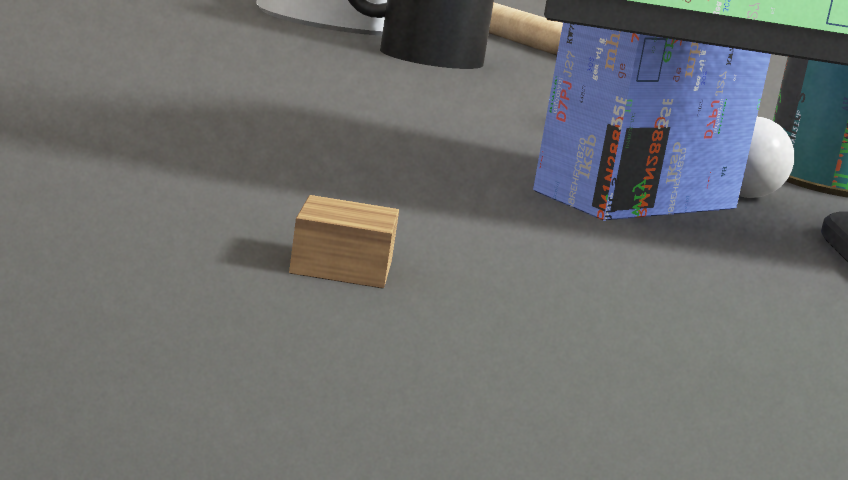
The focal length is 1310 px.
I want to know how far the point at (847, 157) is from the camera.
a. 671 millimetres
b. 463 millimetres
a. 671 millimetres
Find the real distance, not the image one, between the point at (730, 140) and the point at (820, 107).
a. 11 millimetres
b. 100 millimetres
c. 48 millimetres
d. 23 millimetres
b. 100 millimetres
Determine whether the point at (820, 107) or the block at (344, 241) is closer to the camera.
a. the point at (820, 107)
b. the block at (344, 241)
b. the block at (344, 241)
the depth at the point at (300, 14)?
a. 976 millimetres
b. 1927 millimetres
a. 976 millimetres
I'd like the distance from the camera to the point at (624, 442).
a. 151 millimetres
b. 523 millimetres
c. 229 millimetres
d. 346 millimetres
d. 346 millimetres
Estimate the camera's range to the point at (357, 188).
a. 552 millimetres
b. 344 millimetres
a. 552 millimetres
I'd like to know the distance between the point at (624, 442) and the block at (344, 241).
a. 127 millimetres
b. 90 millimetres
a. 127 millimetres
